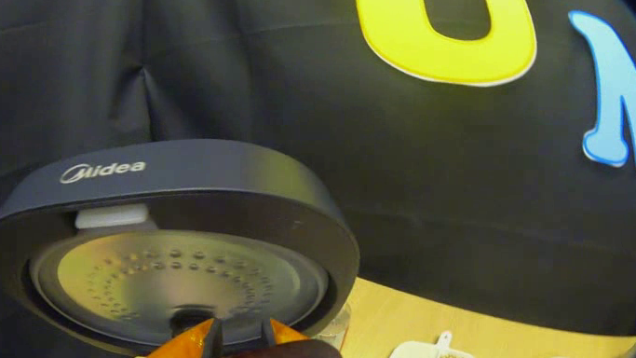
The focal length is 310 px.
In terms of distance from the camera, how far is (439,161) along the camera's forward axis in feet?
1.547

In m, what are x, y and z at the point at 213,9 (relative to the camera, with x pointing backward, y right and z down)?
(-0.499, -0.186, -0.403)

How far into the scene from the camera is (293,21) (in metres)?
0.476

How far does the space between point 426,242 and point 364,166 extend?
196mm

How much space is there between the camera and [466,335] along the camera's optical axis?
41.1cm

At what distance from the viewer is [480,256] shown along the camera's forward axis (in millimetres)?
477

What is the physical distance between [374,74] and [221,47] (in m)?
0.308

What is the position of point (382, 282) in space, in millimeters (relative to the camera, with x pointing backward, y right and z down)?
(-577, 143, 237)

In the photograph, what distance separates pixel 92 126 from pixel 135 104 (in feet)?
0.417

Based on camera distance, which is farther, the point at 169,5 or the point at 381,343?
the point at 169,5

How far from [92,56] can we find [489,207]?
926 millimetres

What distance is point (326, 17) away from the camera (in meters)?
0.453

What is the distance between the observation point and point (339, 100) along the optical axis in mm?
502

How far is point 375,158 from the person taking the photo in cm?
51.6

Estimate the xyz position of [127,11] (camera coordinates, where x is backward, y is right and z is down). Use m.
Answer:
(-0.539, -0.447, -0.514)

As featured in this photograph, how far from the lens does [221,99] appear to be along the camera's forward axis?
57.4 cm

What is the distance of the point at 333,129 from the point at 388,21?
0.235 m

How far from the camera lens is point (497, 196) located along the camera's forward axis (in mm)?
440

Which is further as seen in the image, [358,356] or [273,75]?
[273,75]

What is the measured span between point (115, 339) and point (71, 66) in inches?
28.34

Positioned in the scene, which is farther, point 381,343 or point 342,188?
point 342,188
